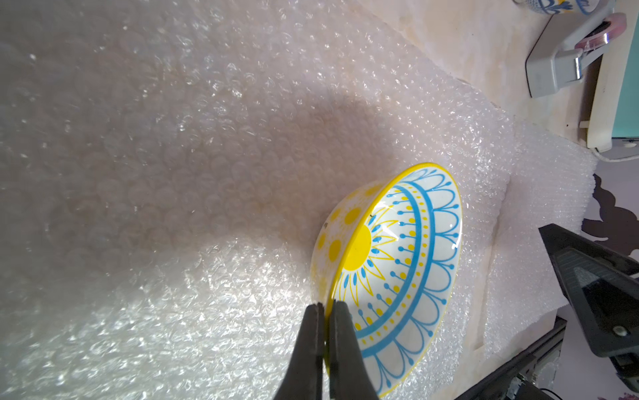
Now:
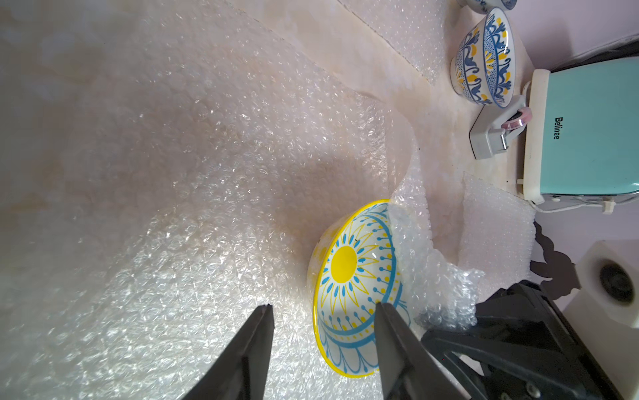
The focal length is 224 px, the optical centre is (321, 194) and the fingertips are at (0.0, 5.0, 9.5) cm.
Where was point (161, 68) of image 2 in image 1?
out of view
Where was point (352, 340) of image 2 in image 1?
[369, 343]
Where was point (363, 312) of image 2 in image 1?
[379, 302]
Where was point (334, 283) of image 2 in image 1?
[344, 272]
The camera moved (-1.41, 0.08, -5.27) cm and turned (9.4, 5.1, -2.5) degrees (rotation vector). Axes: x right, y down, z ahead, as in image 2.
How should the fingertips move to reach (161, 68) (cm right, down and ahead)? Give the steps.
In image 1: out of view, so can't triangulate
Depth ~ 13.2 cm
Right of the camera ~ -9.5 cm
Down from the camera ~ -7.0 cm
From the fingertips = (right, down, depth) - fingertips = (-9.5, -7.0, 13.2) - (0.0, 5.0, 9.5) = (-9.5, -12.0, 3.7) cm
Is that point where the fingertips would close? no
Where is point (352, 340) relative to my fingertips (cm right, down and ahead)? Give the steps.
In image 1: (369, 343)
Lens distortion: small
With the camera's turn undone = (369, 343) rotated by (-9.4, -5.1, 2.5) degrees = (345, 402)
Parallax in y = 402 - 340 = 62 px
Pixels from centre = 402 - 194 = 208 px
Depth = (focal length * move down - pixels from centre * move ahead) / parallax = (224 * 0.08 - 208 * (-5.27)) / 62 = (17.92 - (-1096.16)) / 62 = 1114.08 / 62 = 18.0 cm
Right of the camera ~ 2.6 cm
Down from the camera ~ 10.9 cm
From the fingertips = (right, down, depth) - fingertips = (2.6, 10.9, 18.0) - (0.0, 5.0, 9.5) = (2.6, 5.9, 8.5) cm
Is that point where the fingertips would close? no
